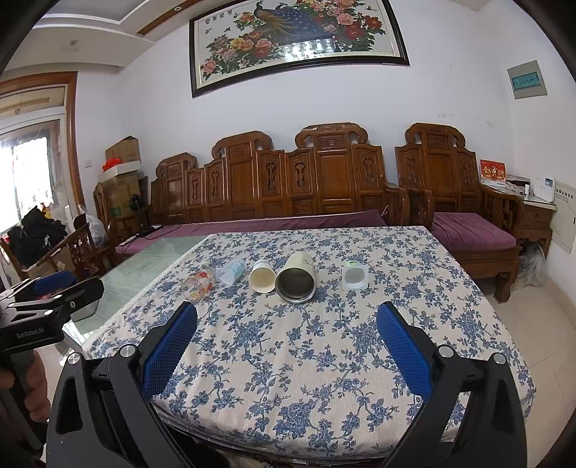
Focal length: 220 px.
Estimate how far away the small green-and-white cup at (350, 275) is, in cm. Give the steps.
Real size ≈ 6.4 cm
Endpoints: (341, 276), (368, 275)
Apparent size = √((368 − 341)² + (276 − 275)²) = 27 px
Depth = focal length × real size ÷ apparent size = 220 × 6.4 ÷ 27 = 52.1 cm
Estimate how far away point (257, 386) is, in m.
0.301
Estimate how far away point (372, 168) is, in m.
1.400
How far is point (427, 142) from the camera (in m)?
1.241
